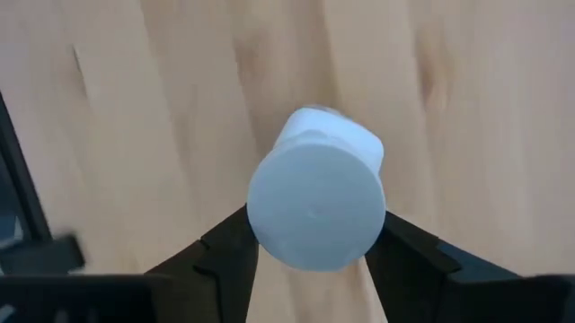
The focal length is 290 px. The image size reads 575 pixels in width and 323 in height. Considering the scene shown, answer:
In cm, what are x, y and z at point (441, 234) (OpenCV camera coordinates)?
(8.7, 3.9, 16.2)

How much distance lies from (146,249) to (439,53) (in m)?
0.205

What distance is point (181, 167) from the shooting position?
0.568 feet

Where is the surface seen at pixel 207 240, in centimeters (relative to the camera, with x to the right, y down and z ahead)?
(-2.0, 1.9, 7.3)

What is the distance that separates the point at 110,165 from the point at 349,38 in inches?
6.24

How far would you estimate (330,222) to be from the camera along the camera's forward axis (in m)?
0.080

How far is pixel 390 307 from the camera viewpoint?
0.083 meters

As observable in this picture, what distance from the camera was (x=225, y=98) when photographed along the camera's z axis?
0.163 metres

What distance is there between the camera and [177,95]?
0.545ft

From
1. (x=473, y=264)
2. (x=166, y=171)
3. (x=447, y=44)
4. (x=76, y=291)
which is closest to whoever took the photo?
(x=76, y=291)

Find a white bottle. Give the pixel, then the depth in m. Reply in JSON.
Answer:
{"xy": [328, 135], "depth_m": 0.083}

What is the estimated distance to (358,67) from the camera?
15.3cm

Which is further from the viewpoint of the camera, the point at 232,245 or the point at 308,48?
the point at 308,48

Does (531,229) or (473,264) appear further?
(531,229)

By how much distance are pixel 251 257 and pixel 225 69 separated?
0.111 meters

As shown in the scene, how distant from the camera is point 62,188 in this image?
18.5 cm

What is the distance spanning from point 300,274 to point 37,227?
0.581 ft

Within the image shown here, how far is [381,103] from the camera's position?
0.507ft
